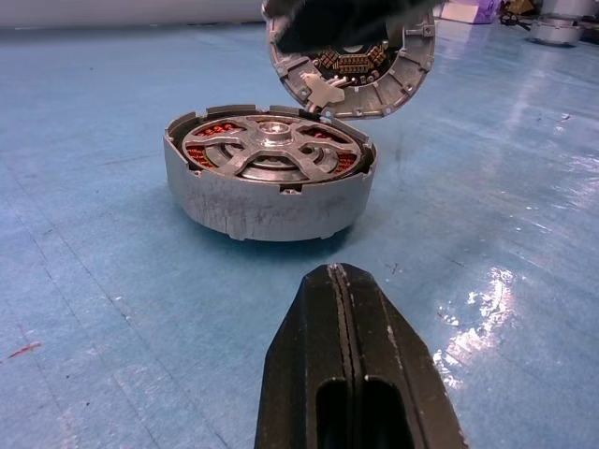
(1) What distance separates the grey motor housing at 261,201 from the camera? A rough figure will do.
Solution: Approximately 13 centimeters.
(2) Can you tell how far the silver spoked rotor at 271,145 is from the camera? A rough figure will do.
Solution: Approximately 15 centimeters.
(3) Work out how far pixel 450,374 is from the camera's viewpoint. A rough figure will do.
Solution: Approximately 11 centimeters.
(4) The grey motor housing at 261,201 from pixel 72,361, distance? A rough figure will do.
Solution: Approximately 8 centimeters.
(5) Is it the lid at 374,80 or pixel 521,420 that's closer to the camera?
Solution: Pixel 521,420.
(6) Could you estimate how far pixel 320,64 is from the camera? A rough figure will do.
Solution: Approximately 19 centimeters.
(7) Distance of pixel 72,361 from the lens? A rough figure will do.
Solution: Approximately 11 centimeters.
